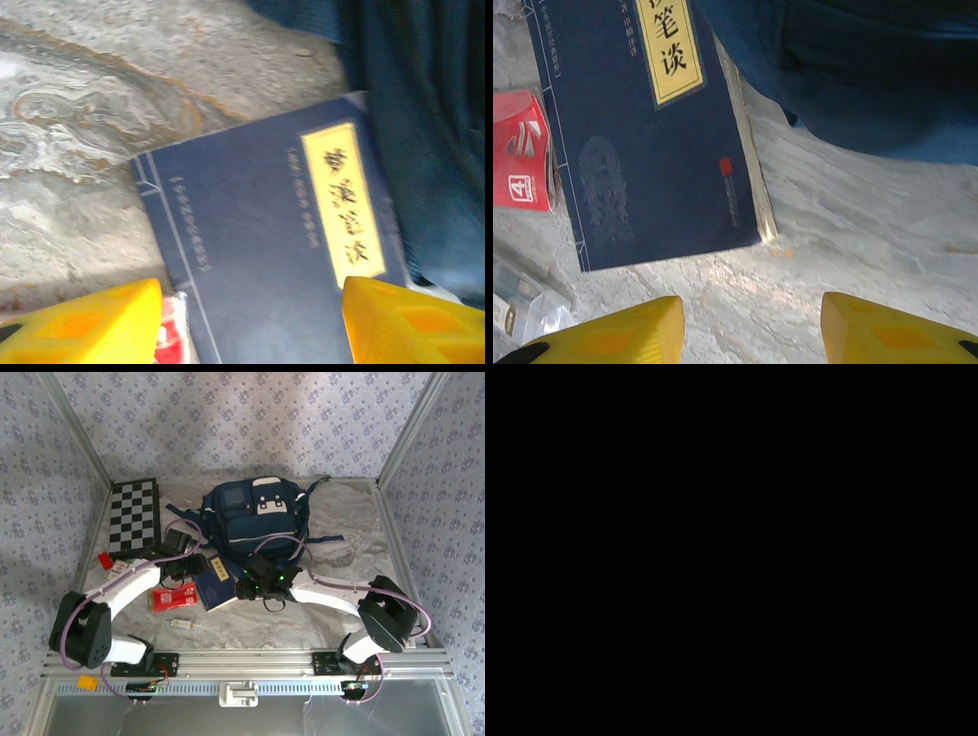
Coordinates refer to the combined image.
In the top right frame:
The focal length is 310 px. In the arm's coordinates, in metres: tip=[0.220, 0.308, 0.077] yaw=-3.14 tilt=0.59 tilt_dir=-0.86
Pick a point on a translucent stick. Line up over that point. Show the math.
Translucent stick: at (517, 303)
Spot straight below the gripper: (801, 264)
Error right in the image ≈ -0.189 m
Error up in the image ≈ -0.042 m
Image right, in the arm's axes = (cos(yaw), sin(yaw)) = (cos(-3.14), sin(-3.14)) = (-1.000, -0.002)
Image up, in the arm's axes = (-sin(yaw), cos(yaw)) = (0.002, -1.000)
Move = error right · image right + error up · image up = -0.189 · (-1.000, -0.002) + (-0.042) · (0.002, -1.000) = (0.189, 0.042) m
Goal = tip + move = (0.220, 0.308) + (0.189, 0.042) = (0.409, 0.350) m
Distance to move = √(0.189² + 0.042²) = 0.194 m
Lined up before the move (within 0.02 m)? 0.194 ≥ 0.02, so no
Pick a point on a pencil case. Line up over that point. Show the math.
Pencil case: at (521, 152)
Spot straight below the gripper: (801, 264)
Error right in the image ≈ -0.189 m
Error up in the image ≈ 0.060 m
Image right, in the arm's axes = (cos(yaw), sin(yaw)) = (cos(-3.14), sin(-3.14)) = (-1.000, -0.002)
Image up, in the arm's axes = (-sin(yaw), cos(yaw)) = (0.002, -1.000)
Move = error right · image right + error up · image up = -0.189 · (-1.000, -0.002) + 0.060 · (0.002, -1.000) = (0.189, -0.060) m
Goal = tip + move = (0.220, 0.308) + (0.189, -0.060) = (0.409, 0.248) m
Distance to move = √(0.189² + (-0.060)²) = 0.198 m
Lined up before the move (within 0.02 m)? 0.198 ≥ 0.02, so no
